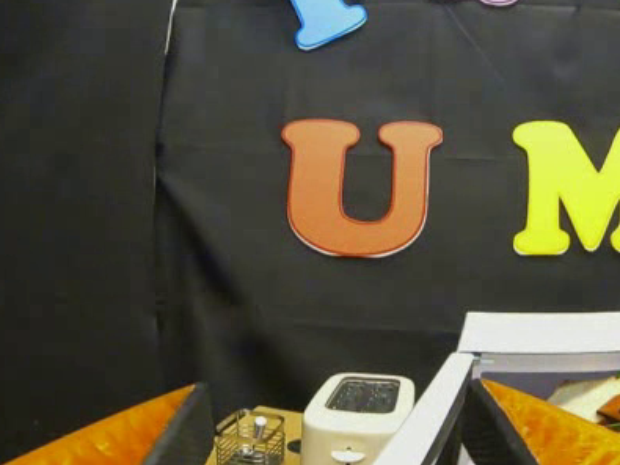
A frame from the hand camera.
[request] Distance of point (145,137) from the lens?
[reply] It's roughly 38.3 inches from the lens.
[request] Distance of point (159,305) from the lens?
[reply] It's roughly 41.2 inches from the lens.
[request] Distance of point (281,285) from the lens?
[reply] It's roughly 38.7 inches from the lens.
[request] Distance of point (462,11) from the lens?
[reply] It's roughly 37.1 inches from the lens.
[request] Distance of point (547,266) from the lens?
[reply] It's roughly 34.6 inches from the lens.
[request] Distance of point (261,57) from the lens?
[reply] It's roughly 40.3 inches from the lens.
